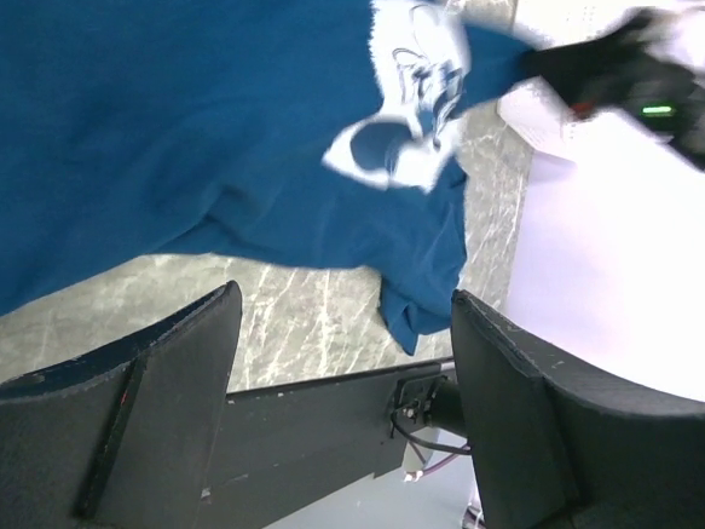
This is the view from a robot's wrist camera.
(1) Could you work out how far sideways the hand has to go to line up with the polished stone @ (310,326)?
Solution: 4.3 centimetres to the left
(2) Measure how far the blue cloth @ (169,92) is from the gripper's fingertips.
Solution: approx. 19.2 centimetres
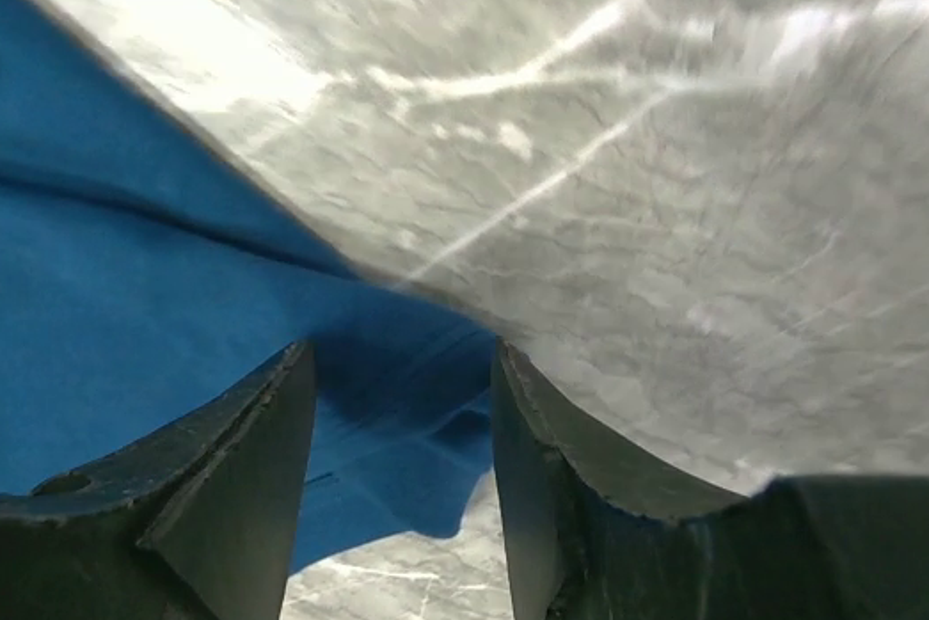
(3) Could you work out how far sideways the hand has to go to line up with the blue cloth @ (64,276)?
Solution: 8.8 centimetres to the left
